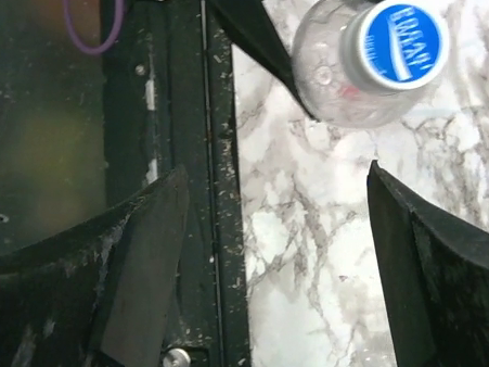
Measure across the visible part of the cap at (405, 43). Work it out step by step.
Physical size ≈ 3.2 cm
Edge pixels: (345, 43), (449, 43)
Apparent size = 449 - 345 = 104 px
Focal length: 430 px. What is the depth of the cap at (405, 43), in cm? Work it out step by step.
Depth = focal length · physical size / apparent size = 430 · 3.2 / 104 = 13.2 cm
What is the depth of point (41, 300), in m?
0.062
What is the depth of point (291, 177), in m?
0.487
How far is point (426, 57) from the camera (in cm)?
13.2
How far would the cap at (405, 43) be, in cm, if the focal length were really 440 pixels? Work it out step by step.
Depth = focal length · physical size / apparent size = 440 · 3.2 / 104 = 13.5 cm
